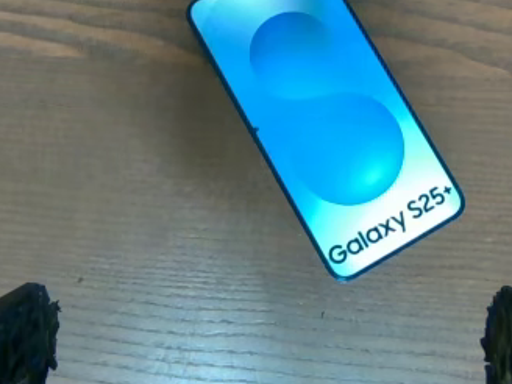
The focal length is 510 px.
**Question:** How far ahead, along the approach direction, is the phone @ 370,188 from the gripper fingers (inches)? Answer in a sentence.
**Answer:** Moving straight along its axis, the tool tip reaches the level of the phone @ 370,188 after 5.5 inches.

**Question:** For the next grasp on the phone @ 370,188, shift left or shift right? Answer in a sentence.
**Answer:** Relative to the gripper, the phone @ 370,188 is on the right.

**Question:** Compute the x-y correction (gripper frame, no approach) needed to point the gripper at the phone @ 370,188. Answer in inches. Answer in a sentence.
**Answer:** It's 1.8 inches to the right and 2.3 inches down in the gripper's frame.

